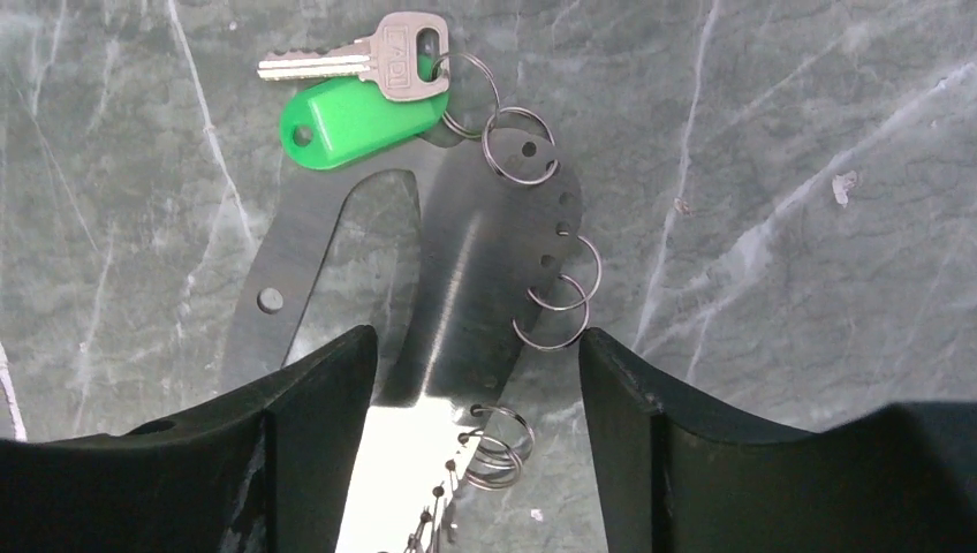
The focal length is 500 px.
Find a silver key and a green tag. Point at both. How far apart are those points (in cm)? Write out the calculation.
Silver key: at (378, 58), depth ≈ 13.3 cm
Green tag: at (340, 123), depth ≈ 13.7 cm
Offset across the image ≈ 2.0 cm
Depth offset = 13.7 - 13.3 = 0.4 cm
Straight-line distance = √(offset across the image² + depth offset²) = √(2.0² + 0.4²) = 2.0 cm
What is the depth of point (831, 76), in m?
0.14
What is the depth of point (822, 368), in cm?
15.9
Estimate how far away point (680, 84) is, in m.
0.14
